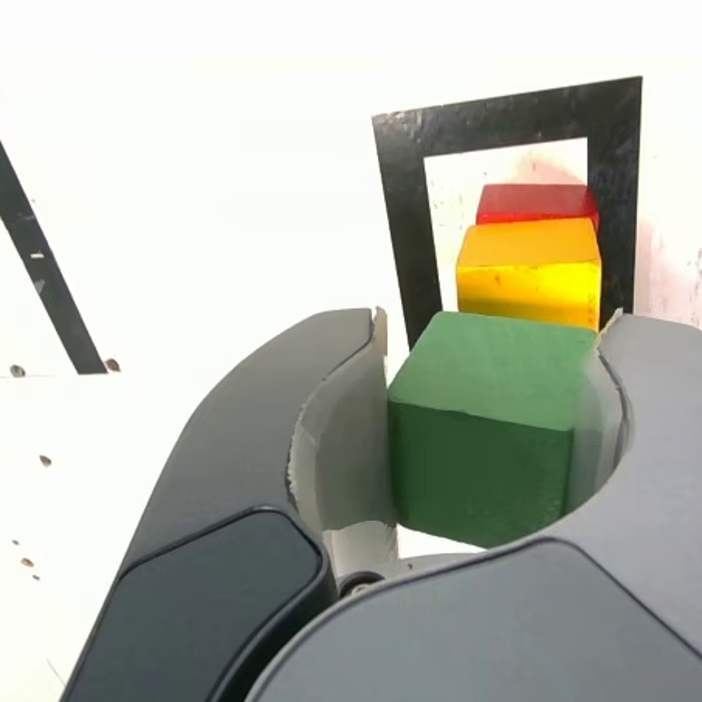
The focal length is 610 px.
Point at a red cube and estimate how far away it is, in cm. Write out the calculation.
Location: (536, 202)
Edges: (480, 201), (596, 206)
Apparent size = √((596 - 480)² + (206 - 201)²) = 116 px
Real size ≈ 4.0 cm
Distance from the camera = focal length × real size / apparent size = 610 × 4.0 / 116 = 21.0 cm
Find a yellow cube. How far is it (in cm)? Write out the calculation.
Location: (530, 271)
Edges: (457, 273), (600, 273)
Apparent size = 600 - 457 = 143 px
Real size ≈ 3.9 cm
Distance from the camera = focal length × real size / apparent size = 610 × 3.9 / 143 = 16.6 cm
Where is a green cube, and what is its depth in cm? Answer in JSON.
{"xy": [485, 423], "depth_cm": 11.7}
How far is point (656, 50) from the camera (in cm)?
20.4
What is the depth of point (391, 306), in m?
0.275
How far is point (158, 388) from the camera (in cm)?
32.8
